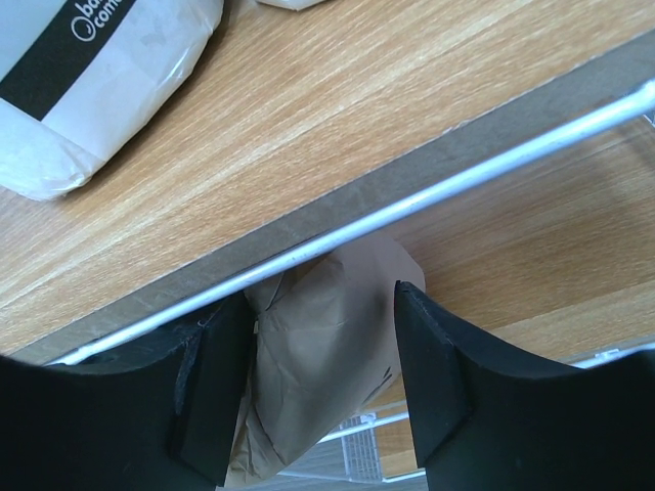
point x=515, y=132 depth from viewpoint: 6.3 centimetres.
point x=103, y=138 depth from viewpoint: 11.1 centimetres.
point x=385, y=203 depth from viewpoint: 7.2 centimetres.
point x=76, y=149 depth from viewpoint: 10.9 centimetres.
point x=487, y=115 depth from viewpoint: 6.0 centimetres.
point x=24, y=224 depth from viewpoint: 13.9 centimetres.
